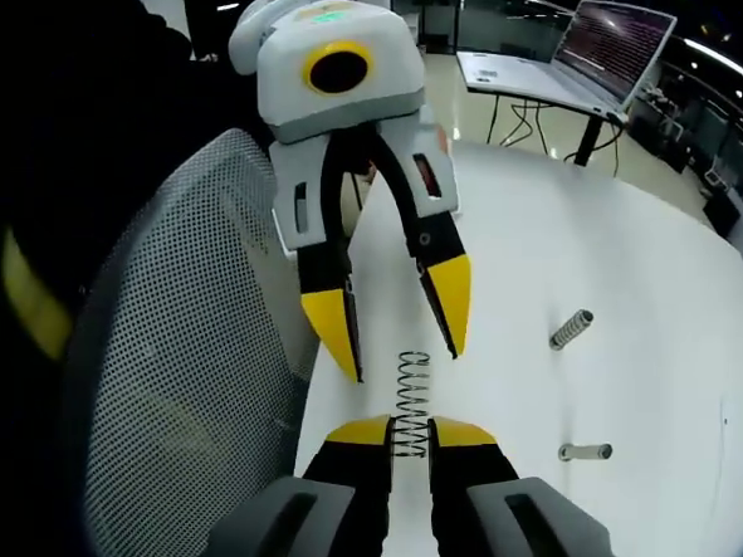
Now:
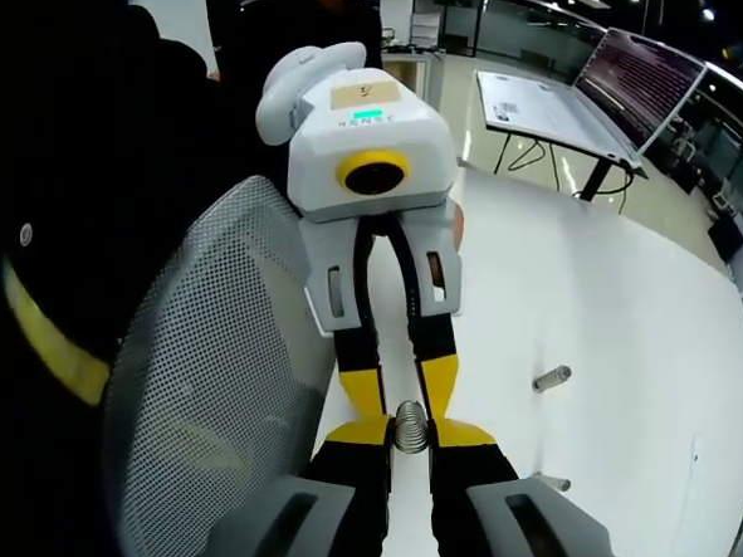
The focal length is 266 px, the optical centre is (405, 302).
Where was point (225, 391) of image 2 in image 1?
[198, 359]
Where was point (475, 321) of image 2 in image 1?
[477, 278]
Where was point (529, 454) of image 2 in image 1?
[553, 424]
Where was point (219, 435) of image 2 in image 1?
[191, 412]
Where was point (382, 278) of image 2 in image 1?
[373, 243]
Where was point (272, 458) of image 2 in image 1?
[256, 444]
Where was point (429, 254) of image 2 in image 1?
[415, 157]
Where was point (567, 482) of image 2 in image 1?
[608, 447]
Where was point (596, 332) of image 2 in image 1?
[608, 286]
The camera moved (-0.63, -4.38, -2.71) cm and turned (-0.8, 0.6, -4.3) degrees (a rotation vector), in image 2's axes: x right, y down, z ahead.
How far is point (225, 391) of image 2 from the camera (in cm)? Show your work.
In image 1: (198, 359)
Lens distortion: too large to triangulate
Depth ~ 16.9 cm
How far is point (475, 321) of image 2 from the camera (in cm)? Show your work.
In image 1: (477, 278)
Lens distortion: small
Corrected for the turn = (477, 278) rotated by (0.8, -0.6, 4.3) degrees = (476, 280)
Disparity in y = 280 - 321 = -41 px
Pixels from centre = 280 - 302 = -22 px
Depth = (focal length * move down - pixels from centre * move ahead) / disparity = (266 * (-4.38) - (-22) * (-2.71)) / (-41) = (-1165.08 - 59.62) / (-41) = -1224.7 / (-41) = 29.9 cm
